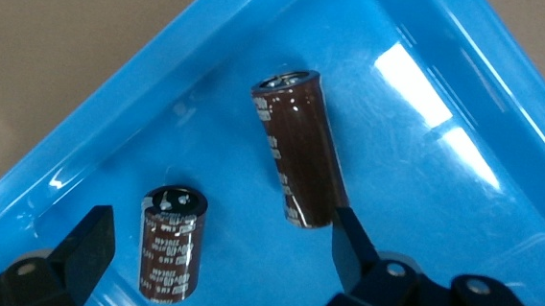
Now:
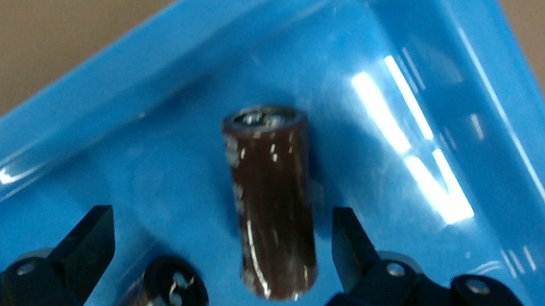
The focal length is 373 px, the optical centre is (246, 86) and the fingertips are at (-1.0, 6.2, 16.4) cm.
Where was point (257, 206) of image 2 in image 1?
[289, 150]
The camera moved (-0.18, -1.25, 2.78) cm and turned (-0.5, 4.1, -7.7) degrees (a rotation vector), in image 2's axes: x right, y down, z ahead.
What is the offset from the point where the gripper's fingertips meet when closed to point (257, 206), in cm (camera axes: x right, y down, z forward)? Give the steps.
Same point in image 1: (289, 150)
Lens distortion: small
With the camera's turn undone = (289, 150) rotated by (0.5, -4.1, 7.7) degrees = (253, 150)
Disparity in y = 150 − 206 = -56 px
Pixels from centre = 150 − 86 = 64 px
Depth = (focal length × move down − pixels from centre × move ahead) / disparity = (373 × (-1.25) − 64 × 2.78) / (-56) = (-466.25 − 177.92) / (-56) = -644.17 / (-56) = 11.5 cm
Right of the camera = (x − centre x) × depth / focal length = (257 − 246) × 11.5 / 373 = 0.3 cm
Down from the camera = (y − centre y) × depth / focal length = (206 − 86) × 11.5 / 373 = 3.7 cm
Offset = (right, down, depth) − fingertips = (0.3, 3.7, 11.5) − (-1.0, 6.2, 16.4) = (1.3, -2.5, -4.9) cm
Between the fingers? no
